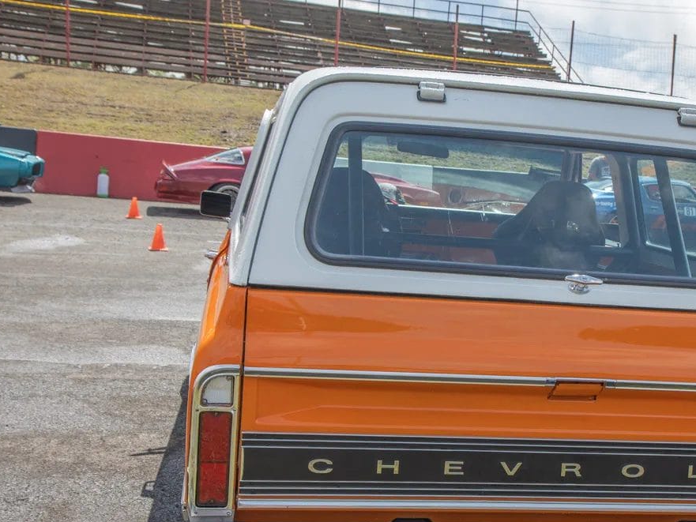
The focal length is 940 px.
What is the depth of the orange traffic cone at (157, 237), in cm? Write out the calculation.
Opposite edges: (157, 223), (163, 251)
Physical size: about 38.8 cm
Apparent size = sqrt((163 - 157)^2 + (251 - 223)^2) = 29 px
Distance from the camera = focal length * physical size / apparent size = 940 * 38.8 / 29 = 1257.7 cm
